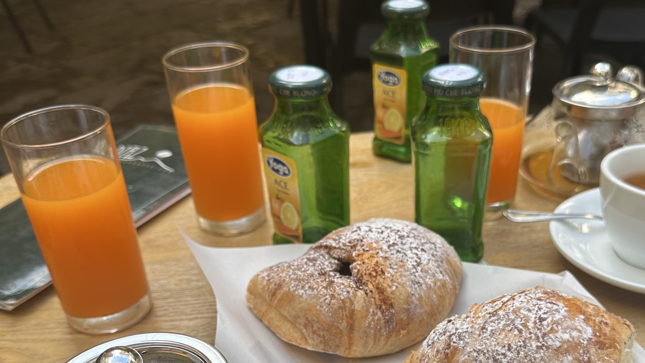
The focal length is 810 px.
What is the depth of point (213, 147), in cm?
59.0
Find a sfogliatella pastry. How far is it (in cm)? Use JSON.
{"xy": [525, 360], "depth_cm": 42.6}
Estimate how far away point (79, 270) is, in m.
0.505
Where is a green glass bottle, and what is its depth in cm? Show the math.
Location: (453, 156)
Edge pixels: (451, 64), (464, 260)
Size in the image = √((464 − 451)² + (260 − 64)²) = 196 px
Actual size ≈ 13.2 cm
Depth = focal length × actual size / size in the image = 810 × 13.2 / 196 = 54.6 cm
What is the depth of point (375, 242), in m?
0.512
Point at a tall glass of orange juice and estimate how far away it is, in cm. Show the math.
Location: (218, 134)
Edge pixels: (202, 44), (236, 234)
Size in the image = √((236 − 202)² + (234 − 44)²) = 193 px
Actual size ≈ 14.3 cm
Depth = focal length × actual size / size in the image = 810 × 14.3 / 193 = 60.0 cm
